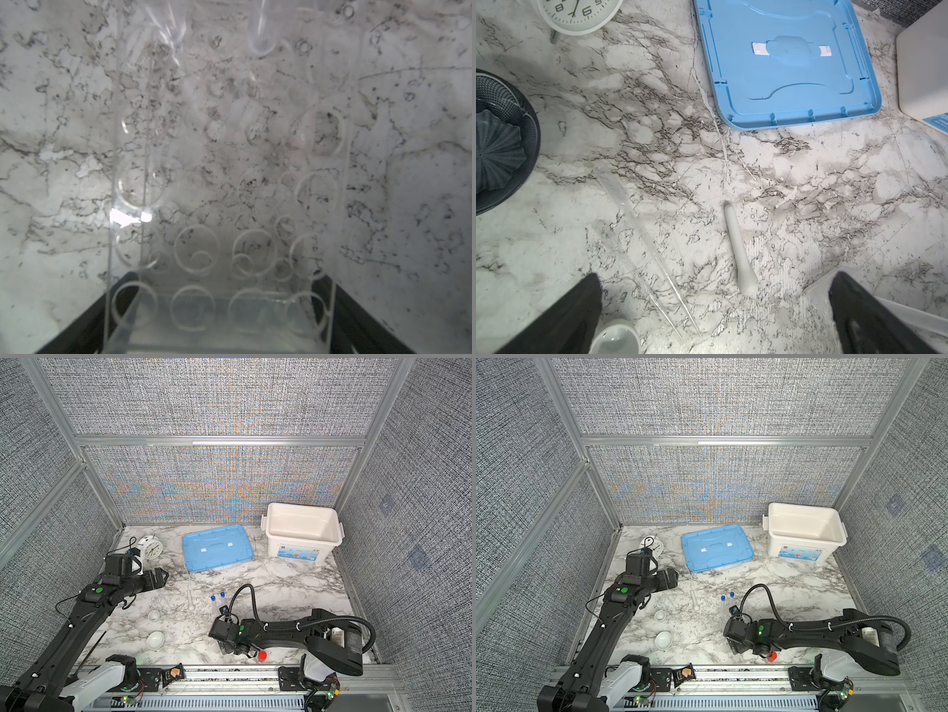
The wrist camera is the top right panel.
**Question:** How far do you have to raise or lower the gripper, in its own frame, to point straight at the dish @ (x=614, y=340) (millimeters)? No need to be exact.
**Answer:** down: 142

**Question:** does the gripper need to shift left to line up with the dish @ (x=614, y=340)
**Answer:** yes

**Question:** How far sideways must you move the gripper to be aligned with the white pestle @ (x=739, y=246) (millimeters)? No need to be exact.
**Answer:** right: 33

